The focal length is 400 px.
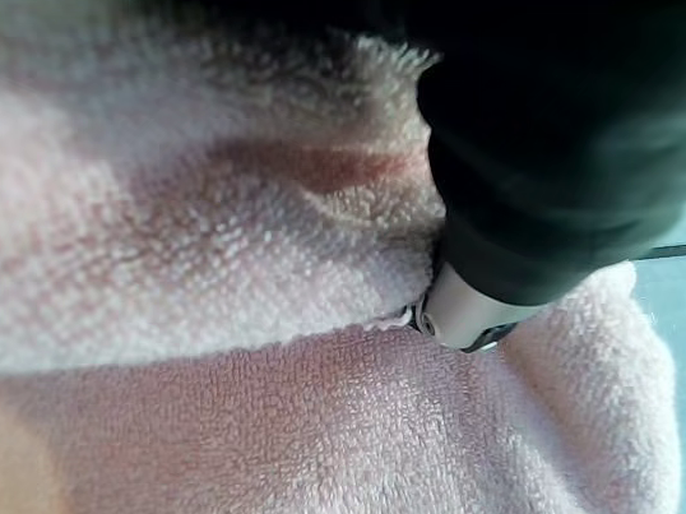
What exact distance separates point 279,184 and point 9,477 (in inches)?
4.86

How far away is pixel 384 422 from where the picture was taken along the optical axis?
10.2cm

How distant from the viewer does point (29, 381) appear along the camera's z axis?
0.139m

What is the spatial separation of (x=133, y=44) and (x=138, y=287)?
61 millimetres

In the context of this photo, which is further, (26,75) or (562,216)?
(26,75)

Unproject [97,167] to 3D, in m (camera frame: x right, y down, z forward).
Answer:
(-0.061, -0.022, 0.107)

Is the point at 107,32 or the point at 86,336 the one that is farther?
the point at 86,336

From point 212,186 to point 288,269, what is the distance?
0.031m

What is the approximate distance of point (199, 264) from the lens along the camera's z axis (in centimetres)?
11.7

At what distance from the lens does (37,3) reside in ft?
0.283

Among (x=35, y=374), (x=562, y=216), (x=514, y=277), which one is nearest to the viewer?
(x=562, y=216)

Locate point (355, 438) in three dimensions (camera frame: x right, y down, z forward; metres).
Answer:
(0.003, 0.049, 0.104)

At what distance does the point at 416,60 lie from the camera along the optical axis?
4.13 inches

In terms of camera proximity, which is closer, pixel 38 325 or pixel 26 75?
pixel 26 75

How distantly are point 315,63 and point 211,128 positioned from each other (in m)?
0.030

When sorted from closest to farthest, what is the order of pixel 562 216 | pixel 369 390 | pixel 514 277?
1. pixel 562 216
2. pixel 514 277
3. pixel 369 390

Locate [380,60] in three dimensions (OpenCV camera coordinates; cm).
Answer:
(1.0, -5.1, 10.7)

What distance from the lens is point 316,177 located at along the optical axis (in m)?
0.117

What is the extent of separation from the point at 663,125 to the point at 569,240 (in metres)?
0.021

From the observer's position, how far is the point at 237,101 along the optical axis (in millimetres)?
99

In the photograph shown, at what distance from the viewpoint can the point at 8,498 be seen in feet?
0.413

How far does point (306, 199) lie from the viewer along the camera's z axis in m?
0.116

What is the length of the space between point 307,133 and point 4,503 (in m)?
0.148
